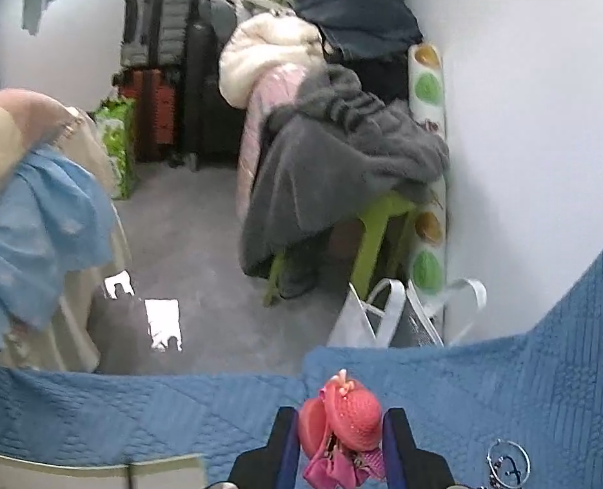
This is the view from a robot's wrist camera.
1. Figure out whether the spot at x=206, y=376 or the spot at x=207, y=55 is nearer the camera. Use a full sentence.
Between the spot at x=207, y=55 and the spot at x=206, y=376, the one more in the foreground is the spot at x=206, y=376.
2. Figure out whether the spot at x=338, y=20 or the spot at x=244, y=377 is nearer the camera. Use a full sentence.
Between the spot at x=244, y=377 and the spot at x=338, y=20, the one more in the foreground is the spot at x=244, y=377.
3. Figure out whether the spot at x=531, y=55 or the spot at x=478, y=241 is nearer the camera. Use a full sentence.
Between the spot at x=478, y=241 and the spot at x=531, y=55, the one more in the foreground is the spot at x=531, y=55.
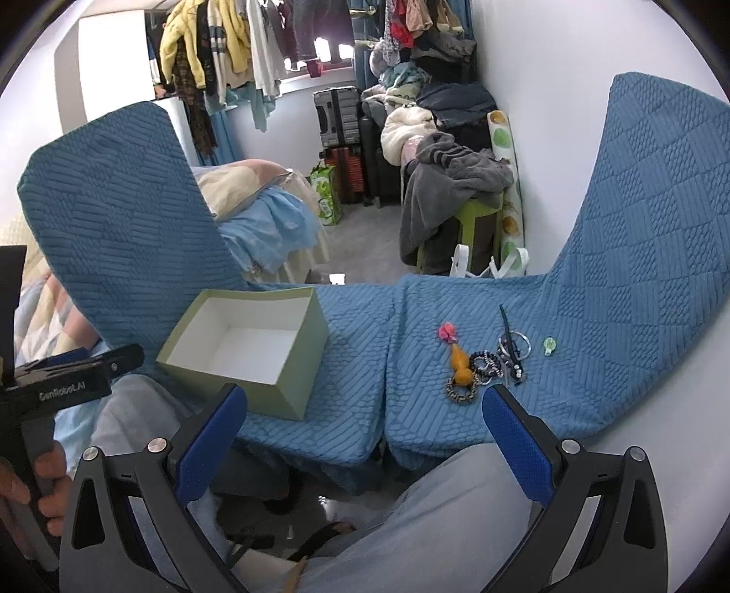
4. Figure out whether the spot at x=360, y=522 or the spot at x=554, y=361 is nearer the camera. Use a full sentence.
Between the spot at x=554, y=361 and the spot at x=360, y=522, the one more in the foreground is the spot at x=554, y=361.
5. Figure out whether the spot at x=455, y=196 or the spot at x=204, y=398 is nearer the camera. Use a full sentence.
Between the spot at x=204, y=398 and the spot at x=455, y=196, the one more in the foreground is the spot at x=204, y=398.
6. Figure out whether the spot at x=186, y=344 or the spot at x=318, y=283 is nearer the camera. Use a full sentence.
Between the spot at x=318, y=283 and the spot at x=186, y=344, the one more in the foreground is the spot at x=186, y=344.
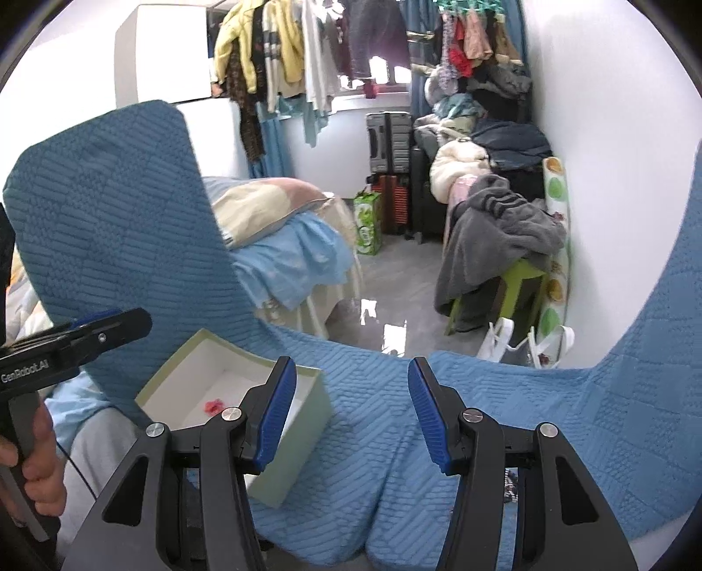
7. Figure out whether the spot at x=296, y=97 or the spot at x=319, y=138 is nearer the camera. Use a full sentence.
Between the spot at x=319, y=138 and the spot at x=296, y=97, the one more in the foreground is the spot at x=296, y=97.
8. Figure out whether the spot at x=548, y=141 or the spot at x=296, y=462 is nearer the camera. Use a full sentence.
Between the spot at x=296, y=462 and the spot at x=548, y=141, the one more in the foreground is the spot at x=296, y=462.
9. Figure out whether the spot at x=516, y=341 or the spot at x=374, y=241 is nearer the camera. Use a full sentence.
Between the spot at x=374, y=241 and the spot at x=516, y=341, the one more in the foreground is the spot at x=516, y=341.
